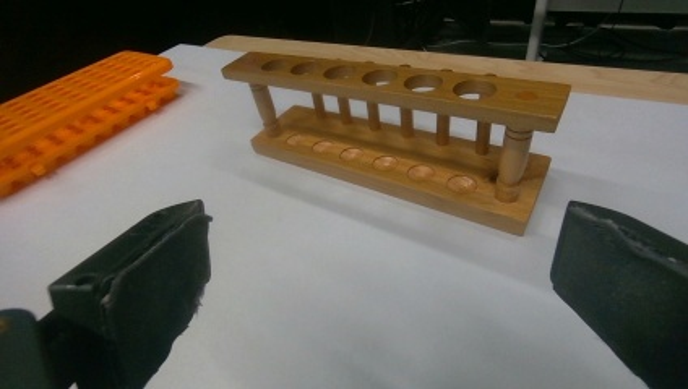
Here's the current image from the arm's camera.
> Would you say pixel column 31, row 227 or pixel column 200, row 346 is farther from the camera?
Pixel column 31, row 227
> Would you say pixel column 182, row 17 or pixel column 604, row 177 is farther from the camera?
Pixel column 182, row 17
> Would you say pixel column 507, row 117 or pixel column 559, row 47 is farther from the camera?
Pixel column 559, row 47
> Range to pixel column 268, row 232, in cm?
Approx. 25.9 centimetres
